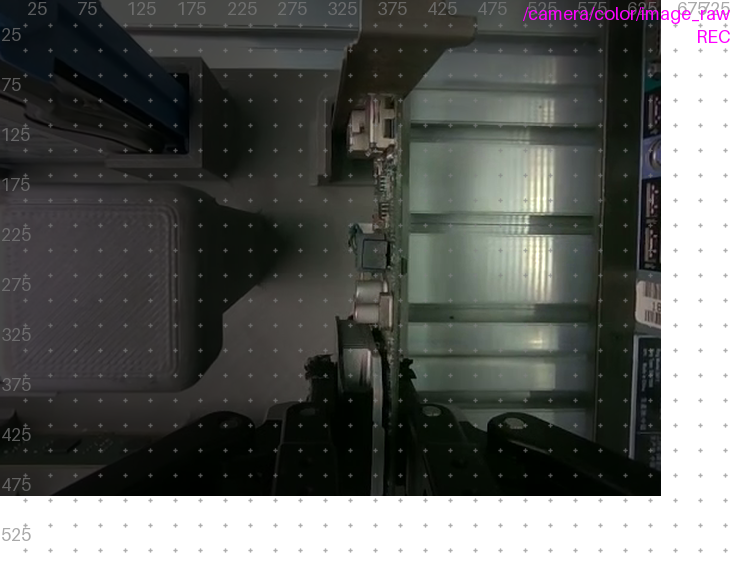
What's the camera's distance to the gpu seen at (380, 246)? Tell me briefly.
Approximately 13.1 cm.

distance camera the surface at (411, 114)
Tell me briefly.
About 20.5 cm from the camera.

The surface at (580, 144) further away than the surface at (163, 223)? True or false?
True.

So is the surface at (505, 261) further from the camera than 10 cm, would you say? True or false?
True.

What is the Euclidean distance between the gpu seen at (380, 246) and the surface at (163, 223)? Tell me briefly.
Approximately 7.8 cm.

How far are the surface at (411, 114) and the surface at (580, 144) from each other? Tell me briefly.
Roughly 7.6 cm.

